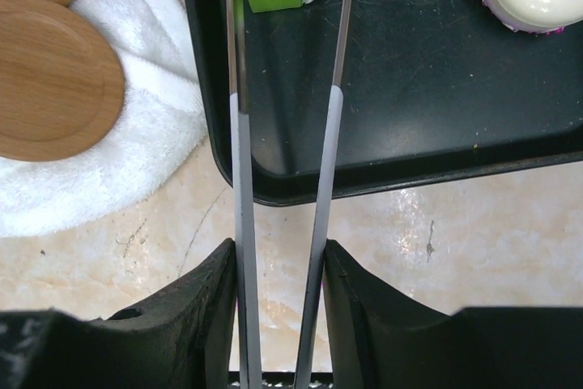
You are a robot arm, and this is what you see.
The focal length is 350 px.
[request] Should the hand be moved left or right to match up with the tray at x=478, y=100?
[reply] right
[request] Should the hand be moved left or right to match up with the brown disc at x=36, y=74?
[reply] left
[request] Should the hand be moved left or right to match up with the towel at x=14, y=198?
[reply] left
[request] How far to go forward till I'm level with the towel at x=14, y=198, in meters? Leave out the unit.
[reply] 0.051
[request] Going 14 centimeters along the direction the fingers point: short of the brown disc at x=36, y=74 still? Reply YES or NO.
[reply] NO
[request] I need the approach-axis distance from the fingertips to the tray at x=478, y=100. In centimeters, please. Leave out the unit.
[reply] 9.8
